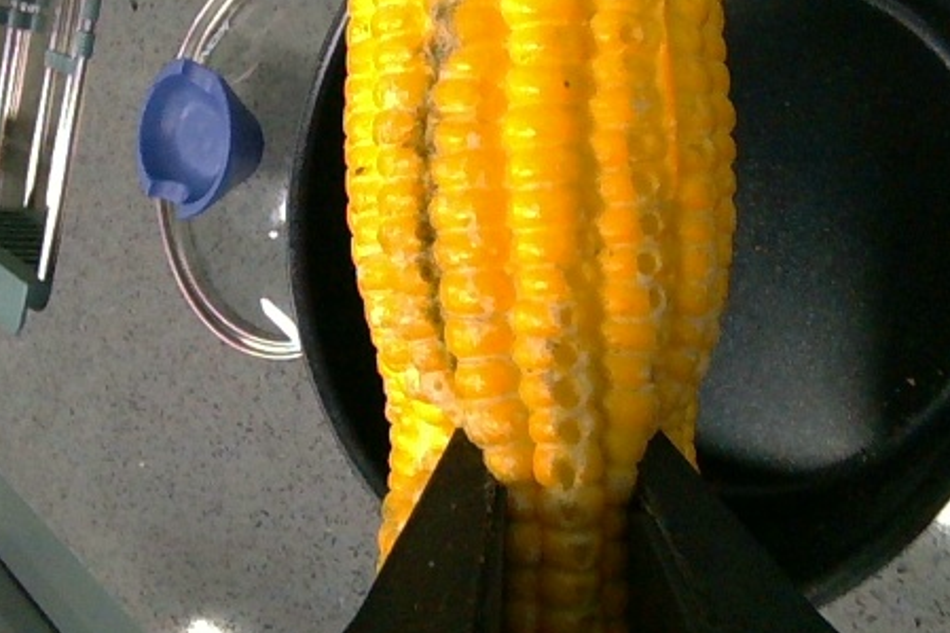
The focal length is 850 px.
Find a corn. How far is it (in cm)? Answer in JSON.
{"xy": [540, 149], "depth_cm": 8.3}
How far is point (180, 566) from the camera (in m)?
0.385
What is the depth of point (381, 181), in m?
0.092
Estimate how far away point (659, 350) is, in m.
0.087
